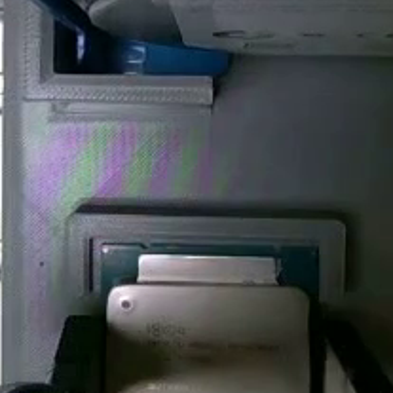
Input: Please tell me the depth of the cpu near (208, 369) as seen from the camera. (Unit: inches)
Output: 6.0 in
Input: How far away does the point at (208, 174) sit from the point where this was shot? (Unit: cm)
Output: 16.5 cm
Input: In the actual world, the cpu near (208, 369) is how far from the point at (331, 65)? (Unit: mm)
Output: 69 mm
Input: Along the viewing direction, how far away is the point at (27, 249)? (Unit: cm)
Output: 16.8 cm
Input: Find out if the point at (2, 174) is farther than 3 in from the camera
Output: yes
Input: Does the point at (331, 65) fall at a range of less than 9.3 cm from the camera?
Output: no
